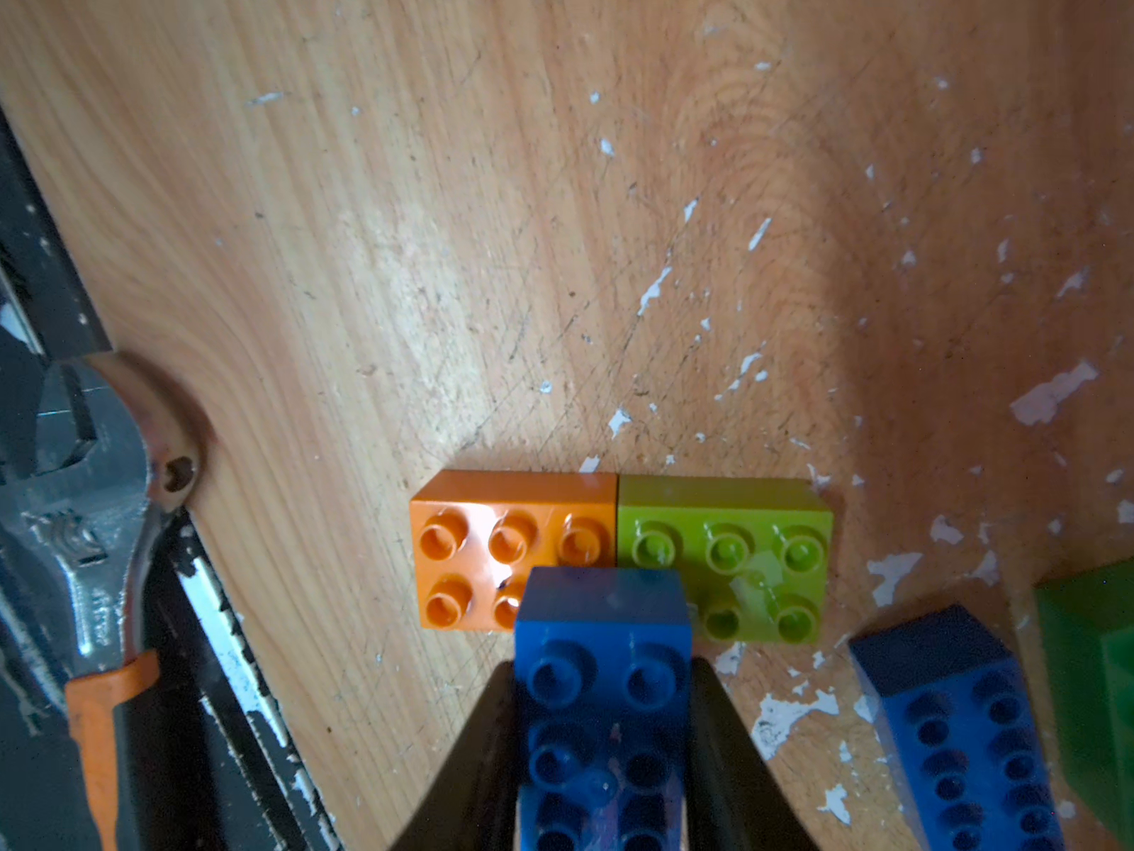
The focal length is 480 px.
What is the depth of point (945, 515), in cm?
12.3
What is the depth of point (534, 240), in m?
0.114
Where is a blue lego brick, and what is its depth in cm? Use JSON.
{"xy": [941, 678], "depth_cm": 11.2}
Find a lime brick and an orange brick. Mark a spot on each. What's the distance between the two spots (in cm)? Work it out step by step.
Lime brick: at (743, 533), depth: about 10.8 cm
Orange brick: at (492, 524), depth: about 11.1 cm
Difference in the image plane: about 5.8 cm
Depth difference = 11.1 - 10.8 = 0.3 cm
Distance = sqrt(difference in the image plane^2 + depth difference^2) = sqrt(5.8^2 + 0.3^2) = 5.8 cm
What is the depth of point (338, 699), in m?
0.146
